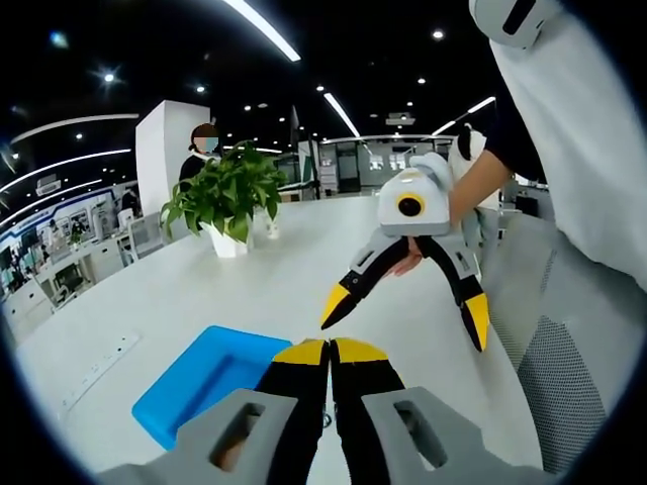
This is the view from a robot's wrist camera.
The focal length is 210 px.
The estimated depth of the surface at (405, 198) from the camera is 0.19 m.
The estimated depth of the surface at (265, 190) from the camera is 0.55 m.
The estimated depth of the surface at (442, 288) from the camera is 0.35 m.
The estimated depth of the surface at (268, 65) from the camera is 2.24 m.
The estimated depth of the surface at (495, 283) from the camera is 0.27 m.
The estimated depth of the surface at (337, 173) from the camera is 5.46 m.
